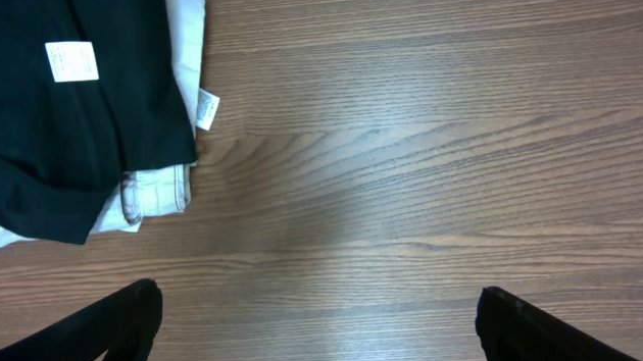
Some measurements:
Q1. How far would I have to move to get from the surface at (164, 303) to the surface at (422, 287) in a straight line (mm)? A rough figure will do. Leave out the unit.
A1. 282

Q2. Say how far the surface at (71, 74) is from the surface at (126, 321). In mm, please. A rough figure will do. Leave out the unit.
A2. 231

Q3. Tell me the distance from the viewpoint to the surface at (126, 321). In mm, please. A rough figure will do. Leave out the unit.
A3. 79

